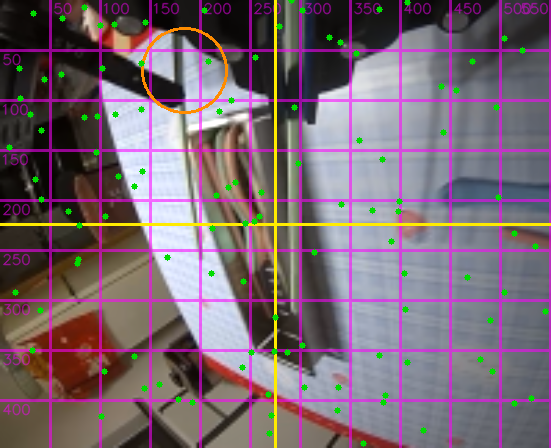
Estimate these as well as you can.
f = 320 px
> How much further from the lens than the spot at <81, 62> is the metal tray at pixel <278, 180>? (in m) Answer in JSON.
{"result_m": 0.130}
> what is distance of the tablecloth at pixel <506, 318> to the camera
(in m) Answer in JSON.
{"result_m": 0.200}
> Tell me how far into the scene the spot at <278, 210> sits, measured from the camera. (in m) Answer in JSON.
{"result_m": 0.271}
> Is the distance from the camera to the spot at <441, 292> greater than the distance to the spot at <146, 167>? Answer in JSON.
{"result": false}
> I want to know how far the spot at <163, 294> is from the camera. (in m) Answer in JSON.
{"result_m": 1.904}
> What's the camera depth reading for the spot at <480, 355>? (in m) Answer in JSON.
{"result_m": 0.229}
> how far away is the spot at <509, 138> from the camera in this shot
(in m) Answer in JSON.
{"result_m": 0.152}
